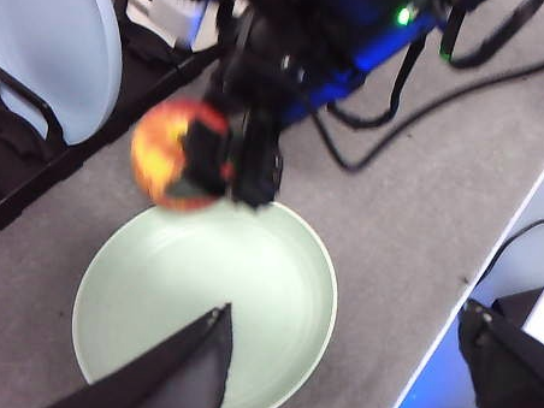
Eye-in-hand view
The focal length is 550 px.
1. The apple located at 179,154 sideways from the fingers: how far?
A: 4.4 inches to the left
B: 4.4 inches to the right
A
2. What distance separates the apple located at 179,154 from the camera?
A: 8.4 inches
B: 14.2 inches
B
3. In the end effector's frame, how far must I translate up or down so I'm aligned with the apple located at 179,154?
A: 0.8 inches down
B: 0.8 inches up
A
